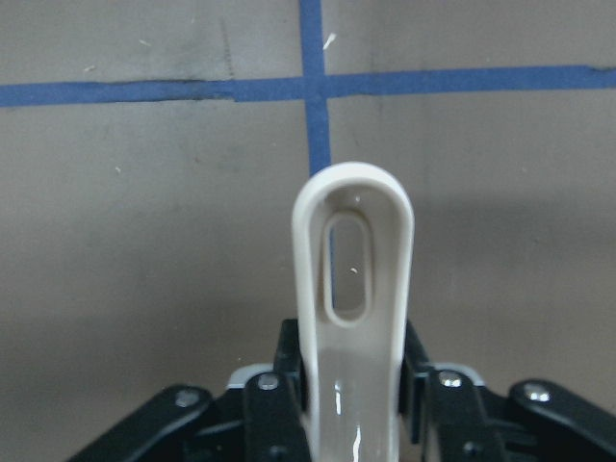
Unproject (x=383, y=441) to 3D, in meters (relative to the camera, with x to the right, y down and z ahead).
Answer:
(0.023, 0.072, 0.153)

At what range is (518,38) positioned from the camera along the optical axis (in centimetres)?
19.6

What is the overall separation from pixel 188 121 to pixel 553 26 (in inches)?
6.62

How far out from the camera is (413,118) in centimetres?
20.5

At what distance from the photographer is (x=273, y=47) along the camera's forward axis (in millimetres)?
202

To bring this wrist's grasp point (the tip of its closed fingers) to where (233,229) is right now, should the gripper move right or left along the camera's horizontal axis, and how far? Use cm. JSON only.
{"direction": "left", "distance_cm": 5.1}

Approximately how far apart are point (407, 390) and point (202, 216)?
0.437ft

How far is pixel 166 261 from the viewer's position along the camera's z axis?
0.224 metres

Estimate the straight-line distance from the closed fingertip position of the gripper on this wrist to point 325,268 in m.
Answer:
0.026

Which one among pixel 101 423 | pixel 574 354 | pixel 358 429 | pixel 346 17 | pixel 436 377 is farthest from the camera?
pixel 101 423

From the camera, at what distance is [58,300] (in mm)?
231

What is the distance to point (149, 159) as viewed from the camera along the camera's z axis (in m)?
0.214

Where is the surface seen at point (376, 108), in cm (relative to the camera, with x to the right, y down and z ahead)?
(2.8, -5.5, 20.5)

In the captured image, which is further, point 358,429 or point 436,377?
point 358,429

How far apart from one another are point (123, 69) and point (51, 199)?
2.89 inches

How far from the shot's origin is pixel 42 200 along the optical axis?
0.724ft

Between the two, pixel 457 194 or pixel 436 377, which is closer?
pixel 436 377

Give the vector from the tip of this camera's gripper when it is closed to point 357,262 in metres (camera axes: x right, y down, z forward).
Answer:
(0.009, -0.023, 0.059)

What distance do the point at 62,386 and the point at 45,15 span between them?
0.609 ft

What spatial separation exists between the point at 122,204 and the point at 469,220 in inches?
6.57

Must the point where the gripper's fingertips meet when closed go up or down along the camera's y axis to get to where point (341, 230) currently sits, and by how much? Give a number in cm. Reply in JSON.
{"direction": "up", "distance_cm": 3.8}

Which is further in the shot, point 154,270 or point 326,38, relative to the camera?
point 154,270

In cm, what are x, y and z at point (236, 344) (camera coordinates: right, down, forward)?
(-4.1, 5.8, 23.0)

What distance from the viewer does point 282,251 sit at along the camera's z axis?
0.722 feet

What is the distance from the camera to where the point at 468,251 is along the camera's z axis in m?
0.215

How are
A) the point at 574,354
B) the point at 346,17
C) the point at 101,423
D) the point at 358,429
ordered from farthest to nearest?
the point at 101,423 → the point at 574,354 → the point at 346,17 → the point at 358,429

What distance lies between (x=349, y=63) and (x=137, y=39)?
97 mm
